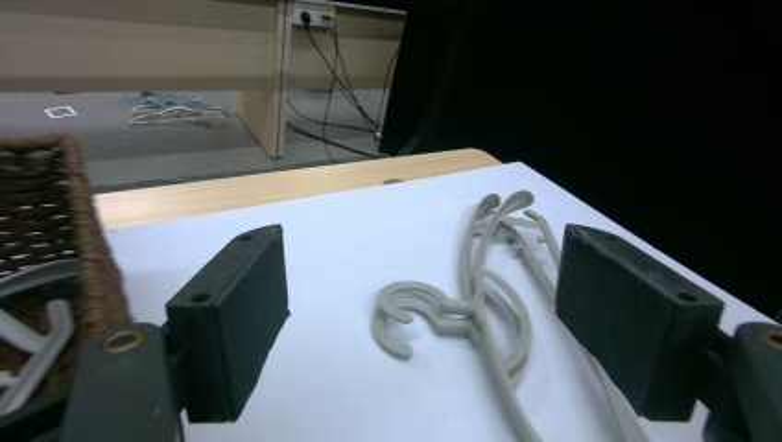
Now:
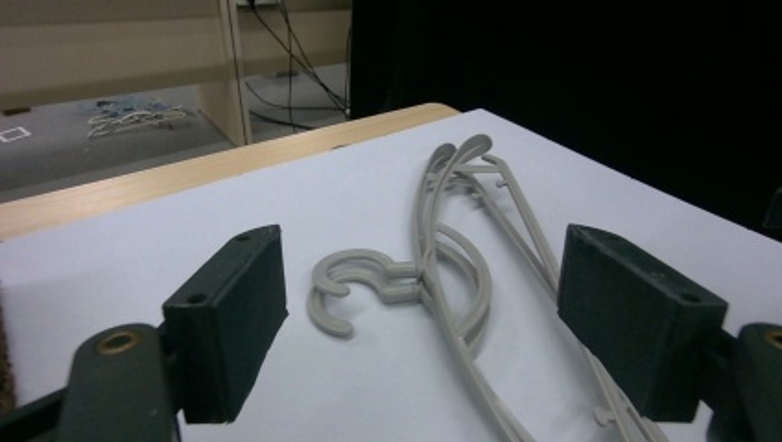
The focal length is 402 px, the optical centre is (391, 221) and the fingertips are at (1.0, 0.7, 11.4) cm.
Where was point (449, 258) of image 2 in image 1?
[493, 302]
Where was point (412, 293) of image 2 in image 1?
[461, 328]
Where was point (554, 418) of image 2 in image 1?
out of view
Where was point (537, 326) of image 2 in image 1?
[567, 374]
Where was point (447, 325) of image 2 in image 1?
[493, 358]
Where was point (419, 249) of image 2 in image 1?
[469, 289]
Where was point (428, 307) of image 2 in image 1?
[475, 342]
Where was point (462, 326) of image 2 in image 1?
[504, 364]
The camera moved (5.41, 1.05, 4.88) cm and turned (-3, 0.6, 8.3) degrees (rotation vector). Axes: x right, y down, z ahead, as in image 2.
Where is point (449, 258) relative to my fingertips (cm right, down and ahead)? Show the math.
Match in image 1: (493, 302)
Lens distortion: small
Corrected for the turn = (493, 302) rotated by (3, -0.6, -8.3) degrees = (497, 265)
Parallax in x = 497 - 449 = 48 px
Pixels from centre = 497 - 391 = 106 px
Depth = (focal length * move right - pixels from centre * move ahead) / parallax = (402 * 5.41 - 106 * 4.88) / 48 = (2174.82 - 517.28) / 48 = 1657.54 / 48 = 34.5 cm
Right of the camera = (x - centre x) * depth / focal length = (449 - 391) * 34.5 / 402 = 5.0 cm
Down from the camera = (y - centre y) * depth / focal length = (258 - 221) * 34.5 / 402 = 3.2 cm
Offset = (right, down, depth) - fingertips = (5.0, 3.2, 34.5) - (1.0, 0.7, 11.4) = (4.0, 2.5, 23.1) cm
Between the fingers? no
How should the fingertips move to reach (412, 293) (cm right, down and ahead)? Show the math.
Match in image 1: (461, 328)
Lens distortion: small
Corrected for the turn = (461, 328) rotated by (3, -0.6, -8.3) degrees = (469, 295)
Parallax in x = 469 - 412 = 57 px
Pixels from centre = 469 - 391 = 78 px
Depth = (focal length * move right - pixels from centre * move ahead) / parallax = (402 * 5.41 - 78 * 4.88) / 57 = (2174.82 - 380.64) / 57 = 1794.18 / 57 = 31.5 cm
Right of the camera = (x - centre x) * depth / focal length = (412 - 391) * 31.5 / 402 = 1.6 cm
Down from the camera = (y - centre y) * depth / focal length = (293 - 221) * 31.5 / 402 = 5.6 cm
Offset = (right, down, depth) - fingertips = (1.6, 5.6, 31.5) - (1.0, 0.7, 11.4) = (0.6, 4.9, 20.1) cm
Between the fingers? no
